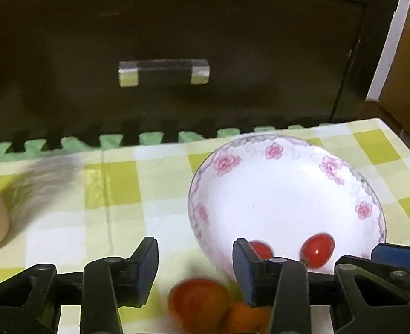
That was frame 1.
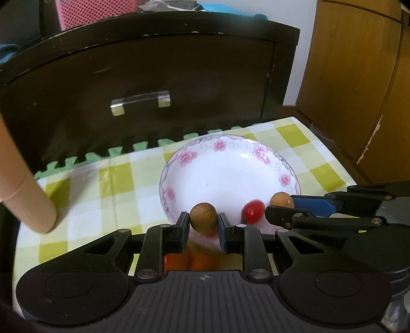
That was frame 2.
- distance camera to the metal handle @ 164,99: 267 mm
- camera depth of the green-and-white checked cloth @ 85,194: 250 mm
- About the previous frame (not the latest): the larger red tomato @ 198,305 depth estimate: 198 mm
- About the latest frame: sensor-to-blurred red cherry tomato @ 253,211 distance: 217 mm
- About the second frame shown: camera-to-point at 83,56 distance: 190 mm
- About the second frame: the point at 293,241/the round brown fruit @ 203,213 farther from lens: The round brown fruit @ 203,213
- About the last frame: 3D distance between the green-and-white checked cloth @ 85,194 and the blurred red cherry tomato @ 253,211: 243 mm
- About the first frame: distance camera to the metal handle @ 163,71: 303 mm
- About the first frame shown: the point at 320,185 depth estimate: 320 mm
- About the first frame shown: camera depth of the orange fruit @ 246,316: 203 mm
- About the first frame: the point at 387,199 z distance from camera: 326 mm
